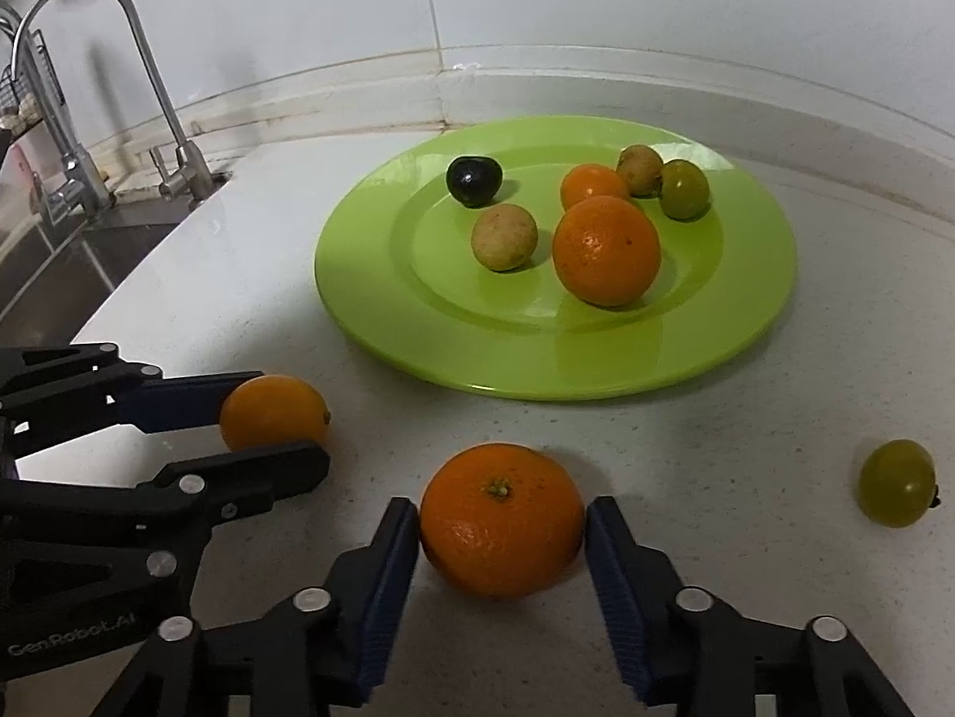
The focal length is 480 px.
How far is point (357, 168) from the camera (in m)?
0.299
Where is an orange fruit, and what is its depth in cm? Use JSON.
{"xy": [501, 510], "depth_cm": 10.2}
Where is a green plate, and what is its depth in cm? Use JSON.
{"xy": [398, 276], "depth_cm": 19.5}
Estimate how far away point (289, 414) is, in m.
0.140
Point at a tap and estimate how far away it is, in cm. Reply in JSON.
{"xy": [191, 175], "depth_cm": 32.7}
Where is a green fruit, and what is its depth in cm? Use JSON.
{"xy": [896, 489], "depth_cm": 10.2}
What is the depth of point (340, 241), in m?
0.207
